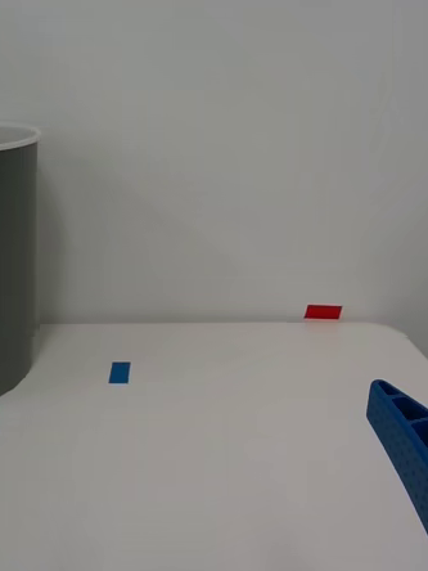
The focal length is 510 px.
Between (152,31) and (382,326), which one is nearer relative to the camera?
(152,31)

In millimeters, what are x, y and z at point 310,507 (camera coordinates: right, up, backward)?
(68, -158, -373)

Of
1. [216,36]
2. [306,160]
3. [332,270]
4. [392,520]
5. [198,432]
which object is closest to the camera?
[392,520]

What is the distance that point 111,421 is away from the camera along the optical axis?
1.451 feet

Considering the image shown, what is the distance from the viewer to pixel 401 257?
617 millimetres

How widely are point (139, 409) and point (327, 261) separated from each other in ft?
0.94

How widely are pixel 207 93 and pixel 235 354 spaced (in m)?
0.28

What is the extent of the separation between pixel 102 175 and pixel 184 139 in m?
0.10

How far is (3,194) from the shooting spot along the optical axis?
0.39 meters

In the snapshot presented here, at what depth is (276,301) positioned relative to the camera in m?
0.62

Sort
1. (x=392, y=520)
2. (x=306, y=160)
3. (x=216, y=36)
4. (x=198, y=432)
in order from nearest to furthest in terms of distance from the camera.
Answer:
(x=392, y=520) → (x=198, y=432) → (x=216, y=36) → (x=306, y=160)

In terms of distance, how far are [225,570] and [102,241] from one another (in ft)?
1.17

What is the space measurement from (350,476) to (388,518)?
0.04 meters

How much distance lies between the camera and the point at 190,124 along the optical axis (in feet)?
1.71

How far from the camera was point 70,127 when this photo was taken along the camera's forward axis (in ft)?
1.66

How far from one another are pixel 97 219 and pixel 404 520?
0.40 meters

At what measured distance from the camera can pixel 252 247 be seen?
58.9cm

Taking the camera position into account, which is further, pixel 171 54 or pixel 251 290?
pixel 251 290

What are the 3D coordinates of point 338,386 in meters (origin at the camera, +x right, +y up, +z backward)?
(0.123, -0.099, -0.515)

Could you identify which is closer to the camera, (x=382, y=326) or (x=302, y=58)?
(x=302, y=58)

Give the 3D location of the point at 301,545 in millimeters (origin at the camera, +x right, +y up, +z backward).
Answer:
(57, -171, -343)

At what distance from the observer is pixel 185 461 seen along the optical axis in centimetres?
40.6

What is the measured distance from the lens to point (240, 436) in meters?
0.44
